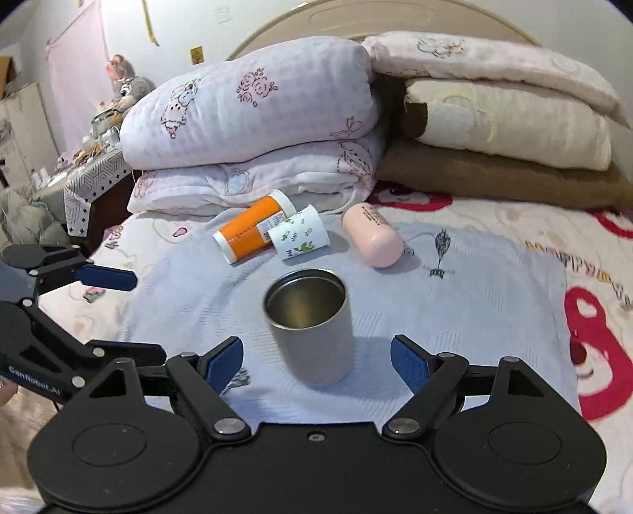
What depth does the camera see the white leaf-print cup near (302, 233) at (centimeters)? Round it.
43 centimeters

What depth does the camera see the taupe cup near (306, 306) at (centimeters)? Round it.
27 centimeters

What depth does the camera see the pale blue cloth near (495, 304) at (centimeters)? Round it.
32 centimeters

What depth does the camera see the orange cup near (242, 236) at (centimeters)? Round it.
45 centimeters

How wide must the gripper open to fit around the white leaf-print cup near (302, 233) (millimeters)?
79 millimeters

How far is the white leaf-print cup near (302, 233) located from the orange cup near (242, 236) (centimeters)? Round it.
10 centimeters

